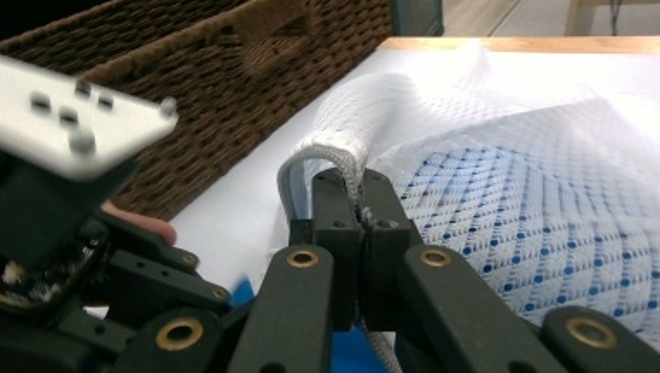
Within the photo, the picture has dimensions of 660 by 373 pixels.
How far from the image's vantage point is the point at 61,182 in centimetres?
9.4

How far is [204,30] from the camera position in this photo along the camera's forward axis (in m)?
0.268

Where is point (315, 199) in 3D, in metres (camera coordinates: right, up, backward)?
(-0.004, -0.003, -0.097)

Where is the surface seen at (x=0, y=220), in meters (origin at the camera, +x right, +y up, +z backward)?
(-0.082, -0.008, -0.092)

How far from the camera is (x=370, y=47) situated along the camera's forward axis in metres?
0.428

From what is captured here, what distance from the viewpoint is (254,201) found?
287 millimetres

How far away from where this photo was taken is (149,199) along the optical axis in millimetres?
276

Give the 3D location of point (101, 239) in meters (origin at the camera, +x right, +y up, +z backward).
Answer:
(-0.083, -0.019, -0.135)

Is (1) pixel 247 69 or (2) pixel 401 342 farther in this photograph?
(1) pixel 247 69

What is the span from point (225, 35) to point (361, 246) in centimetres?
25.0

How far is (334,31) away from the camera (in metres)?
0.379

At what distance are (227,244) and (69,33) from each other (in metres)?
0.349

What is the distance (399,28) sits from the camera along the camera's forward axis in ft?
5.153

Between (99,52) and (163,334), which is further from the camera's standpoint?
(99,52)

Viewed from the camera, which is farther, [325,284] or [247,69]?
[247,69]

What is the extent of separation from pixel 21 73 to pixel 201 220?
0.196 metres

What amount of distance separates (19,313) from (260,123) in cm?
25.7

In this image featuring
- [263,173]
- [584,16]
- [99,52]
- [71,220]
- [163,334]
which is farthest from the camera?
[584,16]

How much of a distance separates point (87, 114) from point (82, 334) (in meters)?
0.062

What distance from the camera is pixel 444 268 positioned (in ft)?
0.232

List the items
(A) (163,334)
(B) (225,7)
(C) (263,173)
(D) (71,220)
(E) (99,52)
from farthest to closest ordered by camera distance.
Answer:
(B) (225,7)
(E) (99,52)
(C) (263,173)
(D) (71,220)
(A) (163,334)

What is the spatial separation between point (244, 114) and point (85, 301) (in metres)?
0.223

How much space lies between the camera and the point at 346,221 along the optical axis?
3.40 inches
